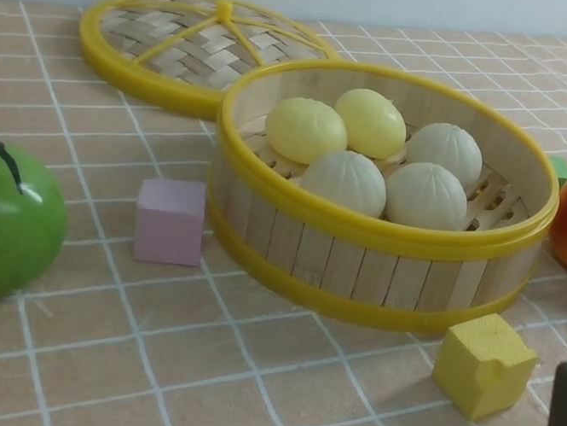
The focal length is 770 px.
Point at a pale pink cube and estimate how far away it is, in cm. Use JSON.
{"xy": [170, 197], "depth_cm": 42.3}
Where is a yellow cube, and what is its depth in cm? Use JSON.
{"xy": [484, 364], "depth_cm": 37.9}
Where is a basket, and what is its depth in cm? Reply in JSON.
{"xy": [382, 274], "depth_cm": 41.4}
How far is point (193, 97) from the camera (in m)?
0.572
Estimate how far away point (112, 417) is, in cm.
33.5
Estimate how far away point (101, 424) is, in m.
0.331
